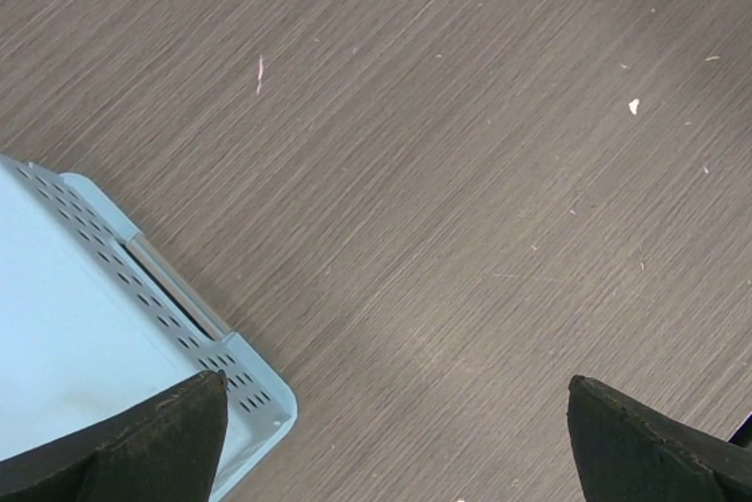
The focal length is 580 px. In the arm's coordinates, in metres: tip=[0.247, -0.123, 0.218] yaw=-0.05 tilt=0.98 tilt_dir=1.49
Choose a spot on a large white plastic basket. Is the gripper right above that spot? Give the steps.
Large white plastic basket: pixel (20, 319)
Where the gripper would land: (383, 381)
Gap right in the image ≈ -0.166 m
Gap up in the image ≈ 0.029 m
Image right, in the arm's axes = (cos(yaw), sin(yaw)) = (cos(-0.05), sin(-0.05)) = (0.999, -0.050)
Image up, in the arm's axes = (-sin(yaw), cos(yaw)) = (0.050, 0.999)
Move = gap right · image right + gap up · image up = -0.166 · (0.999, -0.050) + 0.029 · (0.050, 0.999) = (-0.164, 0.037) m
Target = tip + move = (0.247, -0.123) + (-0.164, 0.037) = (0.083, -0.086) m
Distance to move = √((-0.164)² + 0.037²) = 0.168 m
Lined up (within 0.02 m)? 0.168 ≥ 0.02, so no
